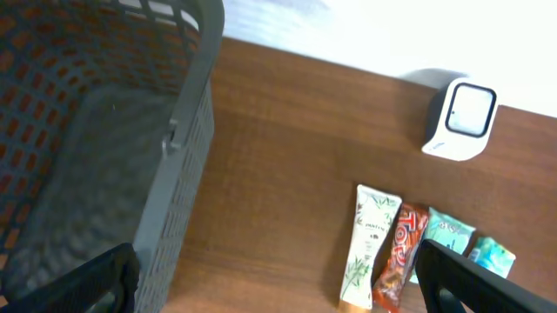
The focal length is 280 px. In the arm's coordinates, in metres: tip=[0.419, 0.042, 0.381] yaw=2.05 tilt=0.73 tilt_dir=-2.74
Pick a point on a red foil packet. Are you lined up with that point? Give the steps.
Red foil packet: pixel (412, 217)
Going straight down, the gripper lands at: (262, 240)
Error right in the image ~ 0.252 m
Error up in the image ~ 0.041 m
Image right, in the arm's axes = (cos(yaw), sin(yaw)) = (cos(2.05), sin(2.05)) = (-0.461, 0.887)
Image up, in the arm's axes = (-sin(yaw), cos(yaw)) = (-0.887, -0.461)
Move = error right * image right + error up * image up = 0.252 * (-0.461, 0.887) + 0.041 * (-0.887, -0.461) = (-0.153, 0.205) m
Goal = tip + move = (0.419, 0.042) + (-0.153, 0.205) = (0.266, 0.247) m
Distance to move = sqrt((-0.153)**2 + 0.205**2) = 0.256 m
Lined up (within 0.02 m)? 0.256 >= 0.02, so no
